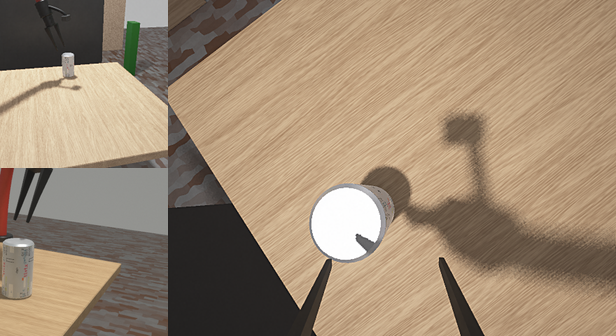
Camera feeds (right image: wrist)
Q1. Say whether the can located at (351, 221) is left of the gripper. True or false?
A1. True

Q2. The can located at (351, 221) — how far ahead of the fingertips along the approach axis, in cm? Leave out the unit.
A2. 4.3

